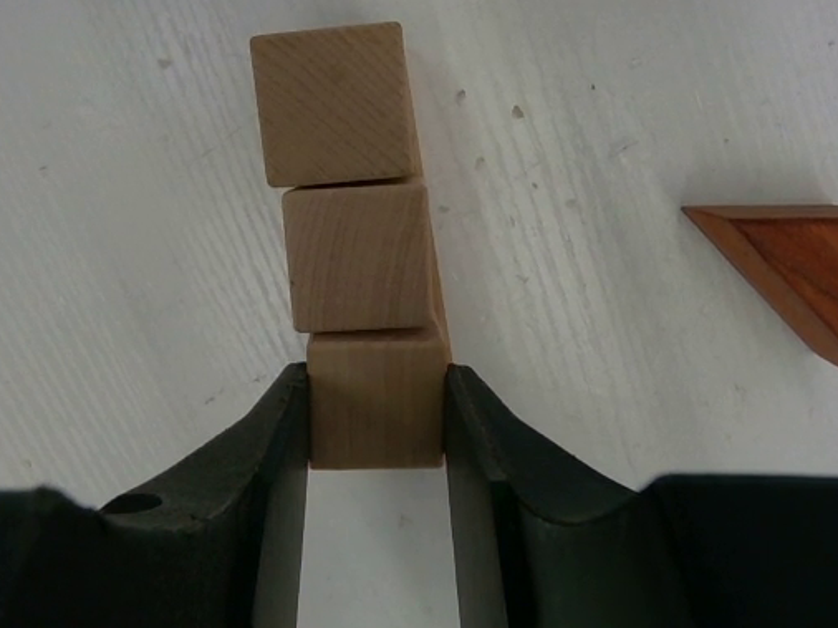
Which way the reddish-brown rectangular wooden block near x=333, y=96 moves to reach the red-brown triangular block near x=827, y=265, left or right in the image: right.
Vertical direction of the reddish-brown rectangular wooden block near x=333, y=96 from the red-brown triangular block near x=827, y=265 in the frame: up
